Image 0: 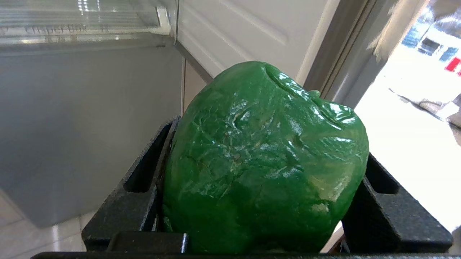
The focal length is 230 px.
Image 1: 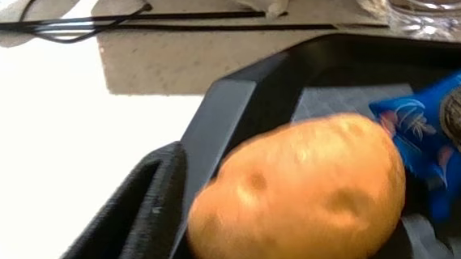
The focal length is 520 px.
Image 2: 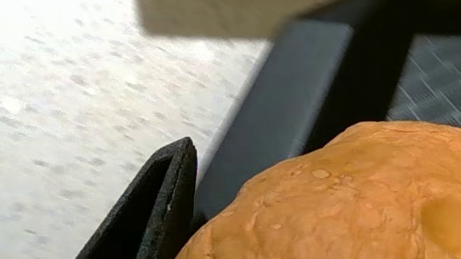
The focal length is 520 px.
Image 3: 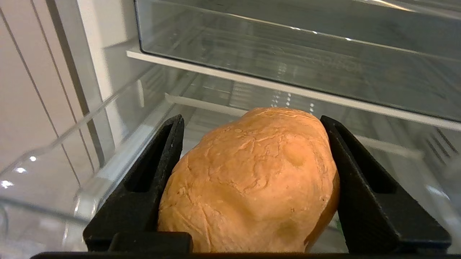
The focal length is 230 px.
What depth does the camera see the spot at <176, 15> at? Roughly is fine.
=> Looking through the camera, the spot at <176, 15> is about 33 cm away.
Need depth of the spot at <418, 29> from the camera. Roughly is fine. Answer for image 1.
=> The camera depth at the spot at <418, 29> is 32 cm.
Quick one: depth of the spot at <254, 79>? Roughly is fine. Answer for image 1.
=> The range from the camera to the spot at <254, 79> is 29 cm.
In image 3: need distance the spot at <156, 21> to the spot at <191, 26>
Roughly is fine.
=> In the real scene, the spot at <156, 21> and the spot at <191, 26> are separated by 5 cm, point to point.
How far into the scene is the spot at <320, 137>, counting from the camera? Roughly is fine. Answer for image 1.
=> The spot at <320, 137> is at a depth of 20 cm.
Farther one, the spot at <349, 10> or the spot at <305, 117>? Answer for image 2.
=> Out of the spot at <349, 10> and the spot at <305, 117>, the one further from the camera is the spot at <349, 10>.
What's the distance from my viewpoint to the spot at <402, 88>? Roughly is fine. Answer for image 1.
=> The estimated depth of the spot at <402, 88> from the camera is 29 cm.
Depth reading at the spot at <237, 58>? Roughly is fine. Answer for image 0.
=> Looking through the camera, the spot at <237, 58> is about 39 cm away.
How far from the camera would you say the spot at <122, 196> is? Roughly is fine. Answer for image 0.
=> The spot at <122, 196> has a depth from the camera of 7 cm.
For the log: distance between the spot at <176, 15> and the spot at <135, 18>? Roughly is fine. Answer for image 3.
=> In the real scene, the spot at <176, 15> and the spot at <135, 18> are separated by 6 cm, point to point.
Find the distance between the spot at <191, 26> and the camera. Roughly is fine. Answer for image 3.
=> The z-distance from the camera to the spot at <191, 26> is 34 cm.
